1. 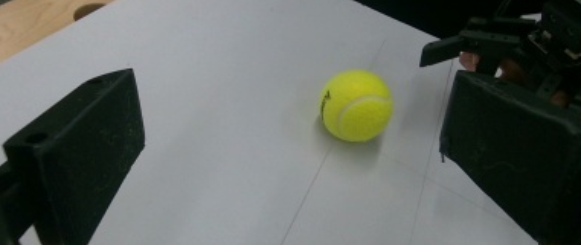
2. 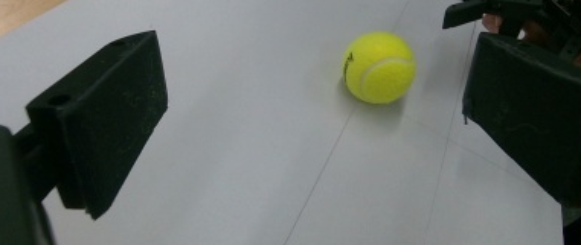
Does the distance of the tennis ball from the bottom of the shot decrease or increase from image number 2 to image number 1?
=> Decrease.
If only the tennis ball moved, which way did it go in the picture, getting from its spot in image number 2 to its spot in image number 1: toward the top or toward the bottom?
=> Toward the bottom.
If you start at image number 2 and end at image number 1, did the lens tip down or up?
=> Up.
